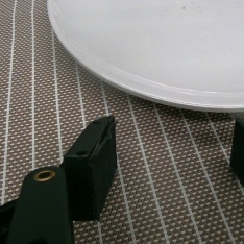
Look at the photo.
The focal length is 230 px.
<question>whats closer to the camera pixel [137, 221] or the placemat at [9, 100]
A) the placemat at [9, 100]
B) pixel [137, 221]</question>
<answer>B) pixel [137, 221]</answer>
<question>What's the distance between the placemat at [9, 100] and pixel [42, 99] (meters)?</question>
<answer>0.018 m</answer>
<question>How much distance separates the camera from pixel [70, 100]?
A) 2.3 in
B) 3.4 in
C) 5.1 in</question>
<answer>C) 5.1 in</answer>
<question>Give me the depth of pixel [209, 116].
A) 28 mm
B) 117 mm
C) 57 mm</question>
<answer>B) 117 mm</answer>
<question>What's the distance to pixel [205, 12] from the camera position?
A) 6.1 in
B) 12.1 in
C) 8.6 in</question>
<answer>A) 6.1 in</answer>
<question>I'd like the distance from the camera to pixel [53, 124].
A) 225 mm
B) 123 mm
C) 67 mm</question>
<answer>B) 123 mm</answer>
